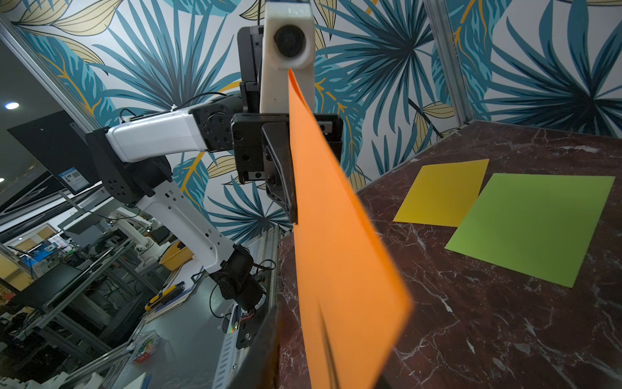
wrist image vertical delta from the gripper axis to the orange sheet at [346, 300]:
37 millimeters up
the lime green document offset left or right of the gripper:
351 millimeters right
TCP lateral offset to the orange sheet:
11 millimeters right
